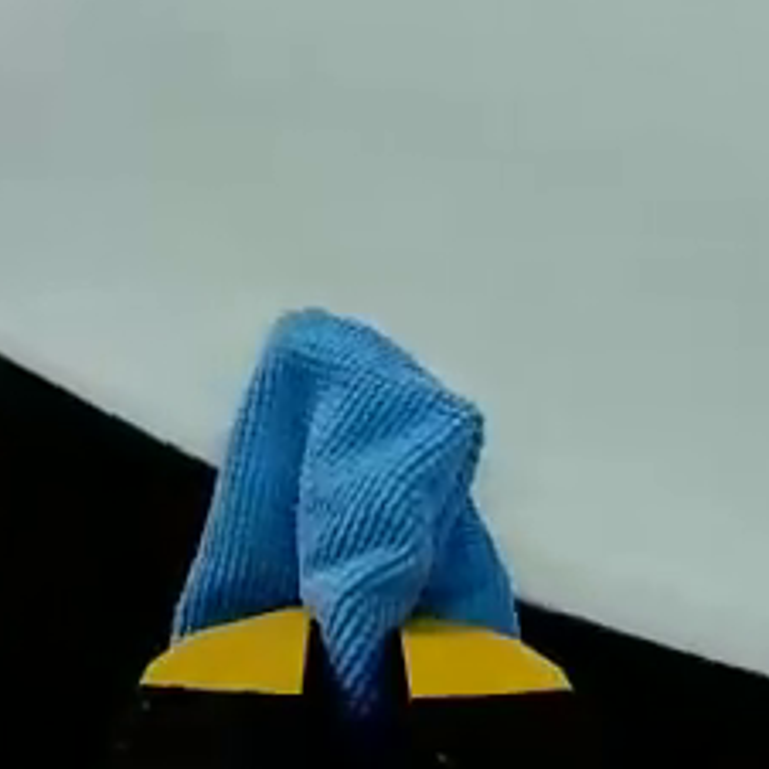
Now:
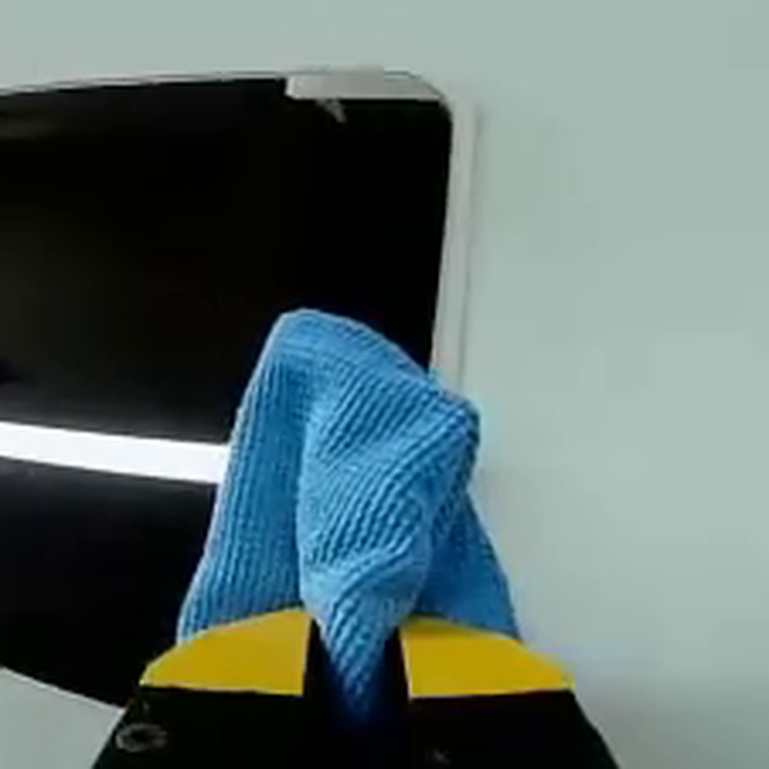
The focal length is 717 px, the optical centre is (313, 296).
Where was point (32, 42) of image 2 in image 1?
hidden
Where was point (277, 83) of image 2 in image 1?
[652, 652]
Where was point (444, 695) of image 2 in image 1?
on the gripper
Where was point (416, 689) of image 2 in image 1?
on the gripper
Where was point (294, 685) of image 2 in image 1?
on the gripper
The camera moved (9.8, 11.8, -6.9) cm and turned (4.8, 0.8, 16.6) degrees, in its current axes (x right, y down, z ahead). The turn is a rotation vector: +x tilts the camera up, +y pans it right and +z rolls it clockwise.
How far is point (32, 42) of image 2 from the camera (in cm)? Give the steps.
Match in image 1: hidden, so can't triangulate
Estimated depth ≈ 21.8 cm
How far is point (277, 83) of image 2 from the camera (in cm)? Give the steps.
Match in image 1: (652, 652)
Lens distortion: too large to triangulate
Estimated depth ≈ 18.7 cm
